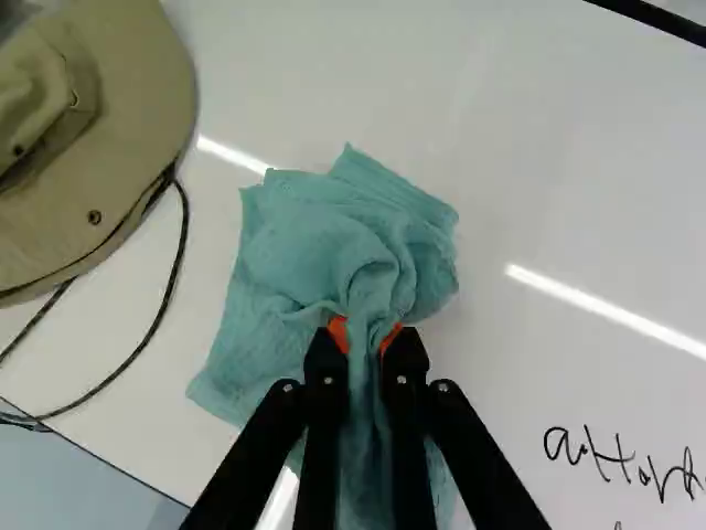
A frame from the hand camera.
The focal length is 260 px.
* **the green towel seen at [303, 260] depth value:** 6.7 inches
* **camera-to-tan hat seen at [116, 144] distance:** 8.6 inches
* **farthest of point [191, 71] and point [635, 443]:** point [191, 71]
* **point [375, 288]/point [178, 358] closer to camera:** point [375, 288]
* **point [496, 320] depth estimate:** 8.2 inches
* **sensor-to-point [543, 420] distance:** 7.7 inches
* **range the tan hat seen at [116, 144] to the green towel seen at [303, 260]:** 8.1 inches
